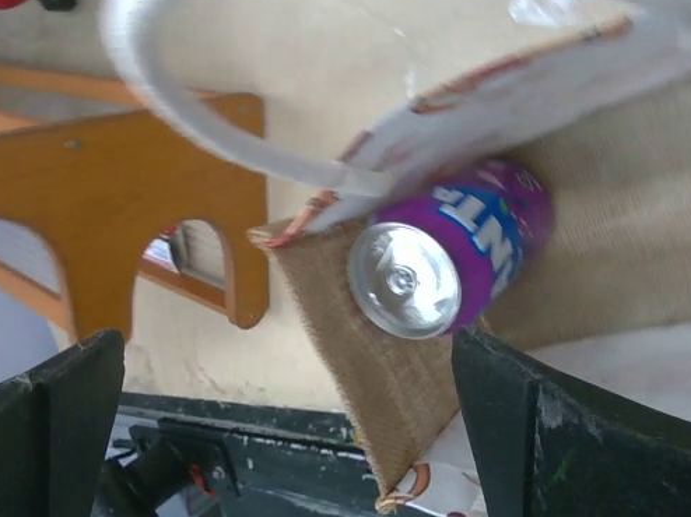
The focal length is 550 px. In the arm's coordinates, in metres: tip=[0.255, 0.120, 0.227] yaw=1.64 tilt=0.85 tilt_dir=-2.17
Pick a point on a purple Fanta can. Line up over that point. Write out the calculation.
Purple Fanta can: at (445, 249)
Spot straight below the gripper: (464, 238)
Error right in the picture ≈ -0.002 m
Error up in the picture ≈ -0.002 m
Picture right, in the arm's axes = (cos(yaw), sin(yaw)) = (cos(1.64), sin(1.64)) = (-0.069, 0.998)
Picture up, in the arm's axes = (-sin(yaw), cos(yaw)) = (-0.998, -0.069)
Move = error right × picture right + error up × picture up = -0.002 × (-0.069, 0.998) + (-0.002) × (-0.998, -0.069) = (0.002, -0.002) m
New position = tip + move = (0.255, 0.120) + (0.002, -0.002) = (0.257, 0.118) m
Length of the move = √(0.002² + (-0.002)²) = 0.003 m
Lined up before the move (within 0.02 m)? 0.003 < 0.02, so yes
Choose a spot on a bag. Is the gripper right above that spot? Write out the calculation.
Bag: at (613, 111)
Spot straight below the gripper: (464, 238)
Error right in the picture ≈ 0.024 m
Error up in the picture ≈ 0.044 m
Picture right, in the arm's axes = (cos(yaw), sin(yaw)) = (cos(1.64), sin(1.64)) = (-0.069, 0.998)
Picture up, in the arm's axes = (-sin(yaw), cos(yaw)) = (-0.998, -0.069)
Move = error right × picture right + error up × picture up = 0.024 × (-0.069, 0.998) + 0.044 × (-0.998, -0.069) = (-0.046, 0.021) m
New position = tip + move = (0.255, 0.120) + (-0.046, 0.021) = (0.209, 0.141) m
Length of the move = √((-0.046)² + 0.021²) = 0.051 m
Lined up (within 0.02 m)? 0.051 ≥ 0.02, so no
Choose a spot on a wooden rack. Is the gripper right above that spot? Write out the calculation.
Wooden rack: at (97, 183)
Spot straight below the gripper: (464, 238)
Error right in the picture ≈ -0.200 m
Error up in the picture ≈ 0.000 m
Picture right, in the arm's axes = (cos(yaw), sin(yaw)) = (cos(1.64), sin(1.64)) = (-0.069, 0.998)
Picture up, in the arm's axes = (-sin(yaw), cos(yaw)) = (-0.998, -0.069)
Move = error right × picture right + error up × picture up = -0.200 × (-0.069, 0.998) + 0.000 × (-0.998, -0.069) = (0.014, -0.200) m
New position = tip + move = (0.255, 0.120) + (0.014, -0.200) = (0.269, -0.080) m
Length of the move = √(0.014² + (-0.200)²) = 0.200 m
Lined up (within 0.02 m)? 0.200 ≥ 0.02, so no
